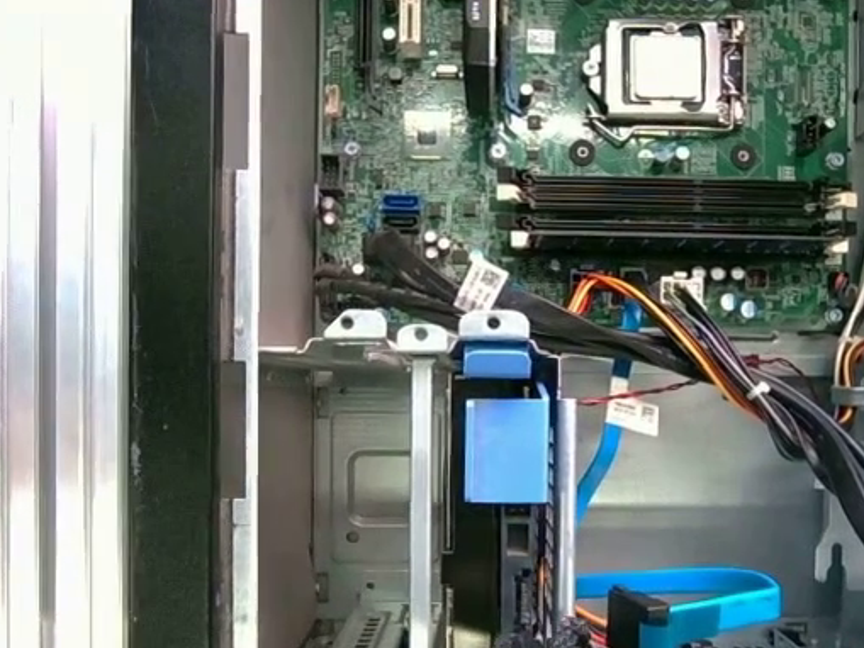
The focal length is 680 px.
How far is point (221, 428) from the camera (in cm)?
15.3
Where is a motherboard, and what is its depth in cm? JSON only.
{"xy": [649, 134], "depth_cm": 30.6}
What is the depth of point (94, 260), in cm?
32.0
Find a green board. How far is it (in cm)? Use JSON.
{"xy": [795, 24], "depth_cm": 30.9}
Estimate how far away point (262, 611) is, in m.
0.23
